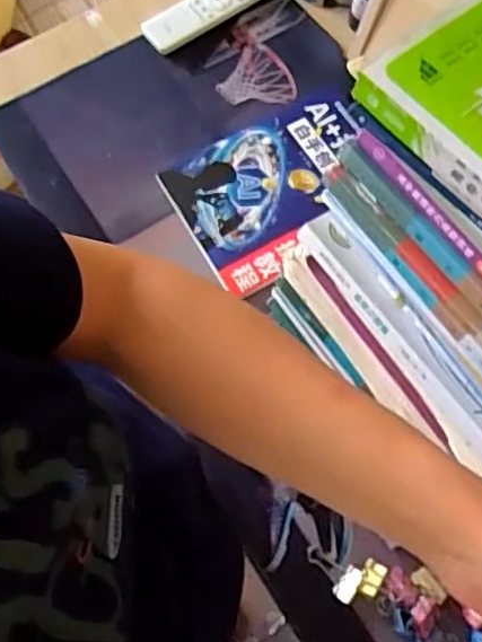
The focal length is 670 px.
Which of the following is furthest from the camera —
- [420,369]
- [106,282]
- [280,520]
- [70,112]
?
[70,112]

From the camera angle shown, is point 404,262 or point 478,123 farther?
point 404,262

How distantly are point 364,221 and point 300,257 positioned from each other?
0.339 ft

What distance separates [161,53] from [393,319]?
441 mm

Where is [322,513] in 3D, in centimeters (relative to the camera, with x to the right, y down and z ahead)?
(6.8, 16.0, 61.5)

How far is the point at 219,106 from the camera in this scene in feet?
2.377

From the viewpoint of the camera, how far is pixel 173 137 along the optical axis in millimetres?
711

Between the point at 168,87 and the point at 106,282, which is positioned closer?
the point at 106,282

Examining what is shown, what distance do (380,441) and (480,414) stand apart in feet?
0.569

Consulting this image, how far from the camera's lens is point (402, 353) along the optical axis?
0.488m

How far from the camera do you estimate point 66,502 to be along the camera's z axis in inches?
10.65

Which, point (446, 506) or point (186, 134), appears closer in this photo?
point (446, 506)

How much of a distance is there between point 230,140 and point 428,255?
350mm

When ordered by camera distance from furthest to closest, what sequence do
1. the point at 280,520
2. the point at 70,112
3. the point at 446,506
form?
the point at 70,112 > the point at 280,520 > the point at 446,506

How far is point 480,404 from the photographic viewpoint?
473 millimetres

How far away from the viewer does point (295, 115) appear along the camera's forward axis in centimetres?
71.7

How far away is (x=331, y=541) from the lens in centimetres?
61.0

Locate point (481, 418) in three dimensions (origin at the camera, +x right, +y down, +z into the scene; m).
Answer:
(0.159, 0.061, 0.473)

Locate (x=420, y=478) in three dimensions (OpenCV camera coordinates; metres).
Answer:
(0.079, 0.068, 0.319)

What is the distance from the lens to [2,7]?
1.008 metres

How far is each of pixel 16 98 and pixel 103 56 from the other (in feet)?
0.359

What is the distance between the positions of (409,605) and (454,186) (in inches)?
14.50

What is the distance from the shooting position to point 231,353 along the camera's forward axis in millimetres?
341
